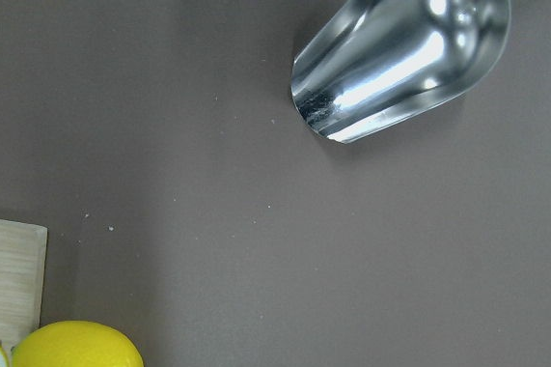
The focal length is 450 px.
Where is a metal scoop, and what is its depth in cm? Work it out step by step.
Pixel: (387, 60)
Endpoints: (292, 71), (488, 71)
Apparent size = 488 − 292 = 196 px
Real size ≈ 13.4 cm
Distance from the camera = focal length × real size / apparent size = 450 × 13.4 / 196 = 30.8 cm
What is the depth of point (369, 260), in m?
0.355
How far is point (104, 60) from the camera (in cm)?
31.7
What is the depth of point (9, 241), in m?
0.316
